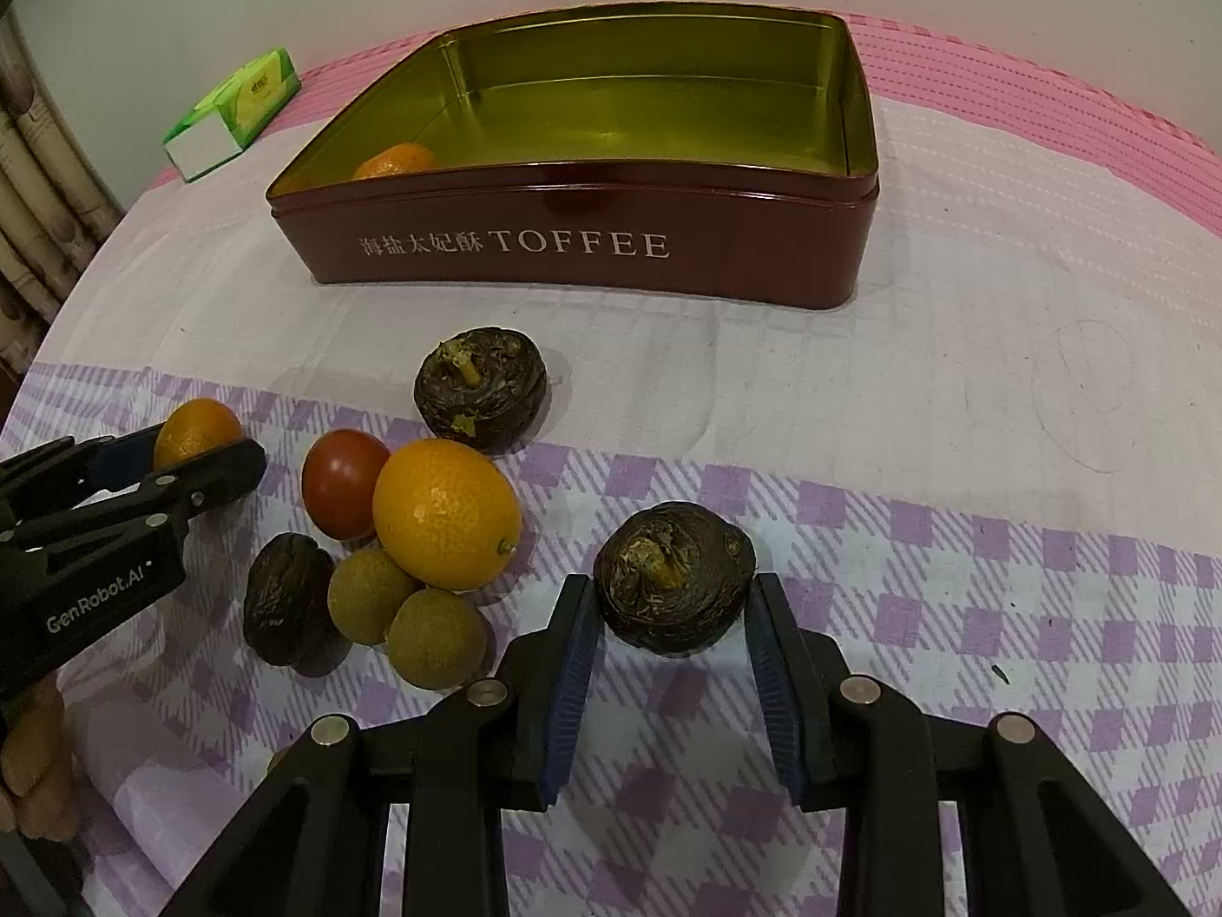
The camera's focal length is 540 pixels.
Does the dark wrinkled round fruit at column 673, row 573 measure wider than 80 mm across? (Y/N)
N.
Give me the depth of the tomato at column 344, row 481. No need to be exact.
Approx. 12 cm.
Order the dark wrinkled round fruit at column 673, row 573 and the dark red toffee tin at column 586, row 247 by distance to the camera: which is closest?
The dark wrinkled round fruit.
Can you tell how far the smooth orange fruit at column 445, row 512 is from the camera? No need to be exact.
Approx. 11 cm.
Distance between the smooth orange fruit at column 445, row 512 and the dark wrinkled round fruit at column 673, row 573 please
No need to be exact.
Approx. 5 cm.
